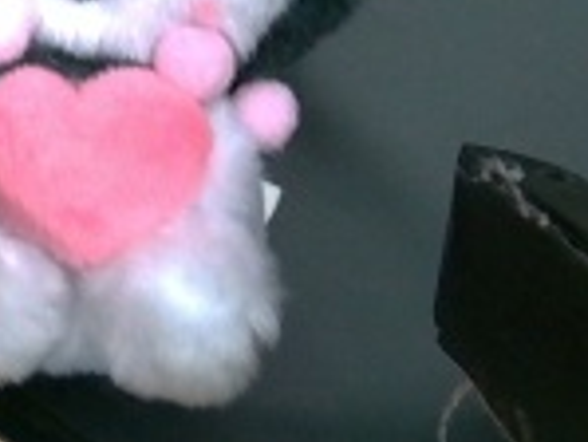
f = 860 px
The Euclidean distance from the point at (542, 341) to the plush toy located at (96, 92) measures 56mm.
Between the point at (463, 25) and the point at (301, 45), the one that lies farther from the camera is the point at (463, 25).
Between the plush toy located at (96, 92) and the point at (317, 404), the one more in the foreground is the plush toy located at (96, 92).
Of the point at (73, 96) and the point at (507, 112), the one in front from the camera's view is the point at (73, 96).
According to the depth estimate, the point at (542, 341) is 89mm from the camera.
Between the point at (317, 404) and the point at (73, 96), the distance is 83mm.
